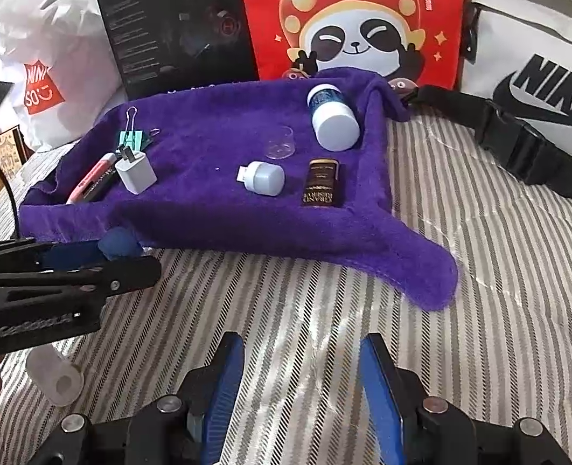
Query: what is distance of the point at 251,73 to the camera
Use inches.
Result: About 14.8 in from the camera.
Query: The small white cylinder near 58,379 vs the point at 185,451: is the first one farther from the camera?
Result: Yes.
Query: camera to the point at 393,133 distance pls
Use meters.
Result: Somewhere near 0.294 m.
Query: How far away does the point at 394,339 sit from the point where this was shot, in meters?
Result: 0.156 m or so.
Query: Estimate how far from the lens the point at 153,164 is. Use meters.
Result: About 0.311 m.
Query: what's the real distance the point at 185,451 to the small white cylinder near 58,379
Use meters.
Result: About 0.136 m apart.
